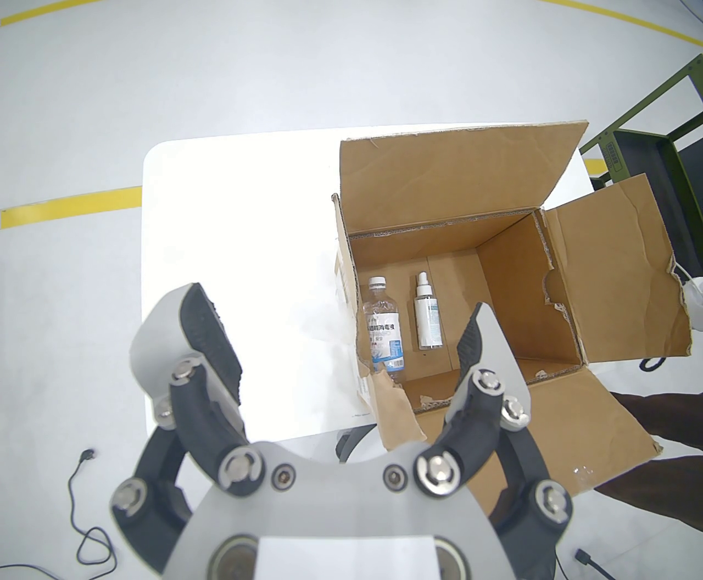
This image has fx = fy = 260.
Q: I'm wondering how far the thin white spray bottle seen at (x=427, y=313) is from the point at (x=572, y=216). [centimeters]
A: Around 24.9 centimeters
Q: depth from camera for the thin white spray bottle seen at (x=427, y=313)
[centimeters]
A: Around 45.7 centimeters
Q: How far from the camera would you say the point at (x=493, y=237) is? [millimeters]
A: Around 474 millimeters
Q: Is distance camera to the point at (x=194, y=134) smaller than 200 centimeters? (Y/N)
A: Y
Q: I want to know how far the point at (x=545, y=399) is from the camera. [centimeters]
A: Around 31.0 centimeters
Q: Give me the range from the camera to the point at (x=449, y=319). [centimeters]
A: Around 49.8 centimeters
